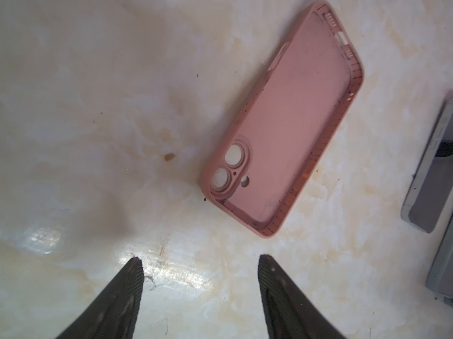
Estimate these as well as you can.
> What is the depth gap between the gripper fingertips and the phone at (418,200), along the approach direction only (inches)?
4.2 inches
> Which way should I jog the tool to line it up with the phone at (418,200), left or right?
Right
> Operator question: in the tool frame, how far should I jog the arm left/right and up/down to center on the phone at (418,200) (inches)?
9.7 inches right / 1.7 inches down
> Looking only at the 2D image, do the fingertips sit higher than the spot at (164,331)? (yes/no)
Yes
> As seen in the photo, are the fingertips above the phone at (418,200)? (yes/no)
No
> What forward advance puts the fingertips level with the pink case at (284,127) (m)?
0.074 metres
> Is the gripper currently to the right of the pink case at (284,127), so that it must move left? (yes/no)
No
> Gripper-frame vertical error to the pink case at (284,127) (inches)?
1.8 inches up
